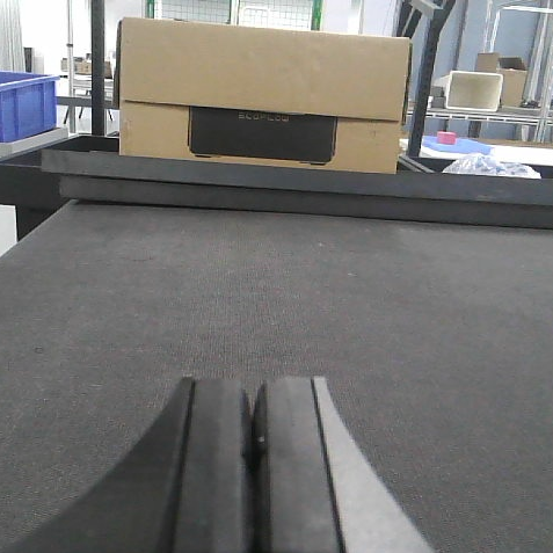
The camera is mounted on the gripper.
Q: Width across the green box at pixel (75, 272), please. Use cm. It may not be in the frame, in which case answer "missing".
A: missing
